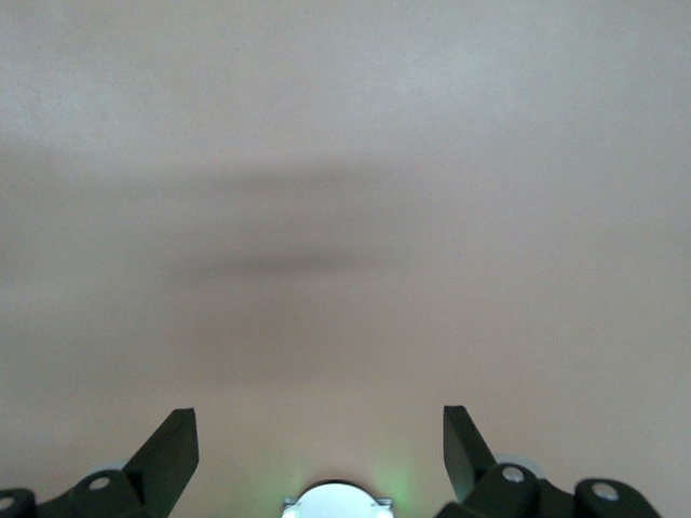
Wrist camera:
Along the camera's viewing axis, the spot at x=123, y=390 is 66.9 centimeters out.
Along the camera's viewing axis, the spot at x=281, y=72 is 50.6 centimeters out.
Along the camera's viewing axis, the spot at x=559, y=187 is 53.3 centimeters out.
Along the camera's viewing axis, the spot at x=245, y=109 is 52.2 centimeters out.
